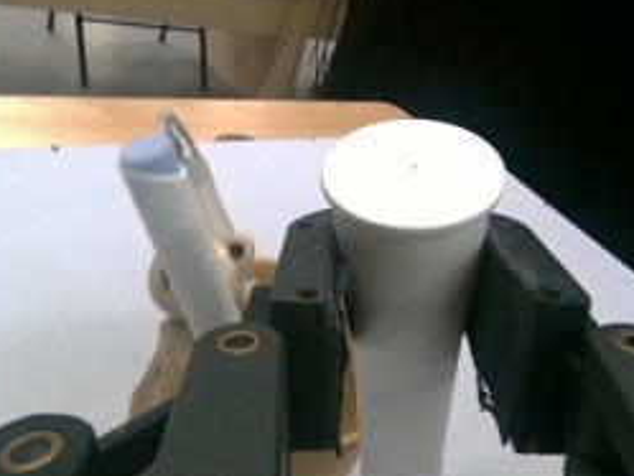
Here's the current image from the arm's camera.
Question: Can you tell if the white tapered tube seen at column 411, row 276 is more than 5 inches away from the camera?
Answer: no

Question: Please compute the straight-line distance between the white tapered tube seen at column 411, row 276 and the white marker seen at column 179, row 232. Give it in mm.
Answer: 58 millimetres

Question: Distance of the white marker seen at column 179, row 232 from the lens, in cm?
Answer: 12.4 centimetres

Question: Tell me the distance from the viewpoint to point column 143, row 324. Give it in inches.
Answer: 10.4 inches

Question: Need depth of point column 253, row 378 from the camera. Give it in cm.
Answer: 6.6 centimetres

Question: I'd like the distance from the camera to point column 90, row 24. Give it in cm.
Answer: 224.2 centimetres

